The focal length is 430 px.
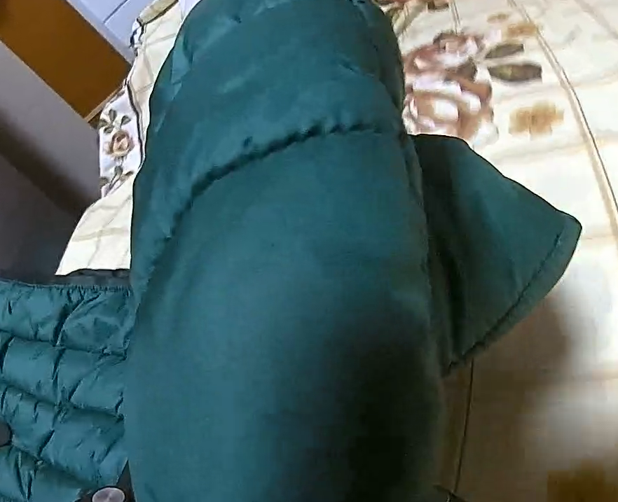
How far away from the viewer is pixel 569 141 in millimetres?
301

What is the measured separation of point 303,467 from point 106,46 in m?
1.413

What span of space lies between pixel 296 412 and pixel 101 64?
4.750 feet

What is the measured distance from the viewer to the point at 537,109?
1.136 ft

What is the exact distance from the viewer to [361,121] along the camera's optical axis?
2.95 inches

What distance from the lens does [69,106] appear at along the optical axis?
132.5 centimetres

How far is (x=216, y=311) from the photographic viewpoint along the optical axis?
0.063 metres

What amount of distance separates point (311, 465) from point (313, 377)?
0.48 inches

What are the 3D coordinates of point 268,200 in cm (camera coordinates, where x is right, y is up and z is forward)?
(-0.6, 0.8, 6.9)

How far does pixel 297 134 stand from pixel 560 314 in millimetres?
216

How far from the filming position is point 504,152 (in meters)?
0.335

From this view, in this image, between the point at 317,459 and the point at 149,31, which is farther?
the point at 149,31

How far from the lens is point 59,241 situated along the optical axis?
139.5 centimetres

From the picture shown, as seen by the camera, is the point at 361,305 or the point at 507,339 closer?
the point at 361,305

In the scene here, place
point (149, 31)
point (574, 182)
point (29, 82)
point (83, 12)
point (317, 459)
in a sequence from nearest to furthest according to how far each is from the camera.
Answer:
point (317, 459), point (574, 182), point (149, 31), point (83, 12), point (29, 82)

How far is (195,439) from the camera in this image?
5.8cm

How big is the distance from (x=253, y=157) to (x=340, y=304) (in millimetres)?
31

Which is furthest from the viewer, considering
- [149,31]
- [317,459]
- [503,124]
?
[149,31]

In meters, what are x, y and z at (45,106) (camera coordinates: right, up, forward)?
(-0.983, 0.593, 1.381)

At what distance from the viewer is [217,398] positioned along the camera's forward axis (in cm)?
5.8

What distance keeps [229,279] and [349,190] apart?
0.023 meters

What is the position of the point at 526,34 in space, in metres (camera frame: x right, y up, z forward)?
(0.272, 0.273, 0.438)

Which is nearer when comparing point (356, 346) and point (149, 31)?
point (356, 346)
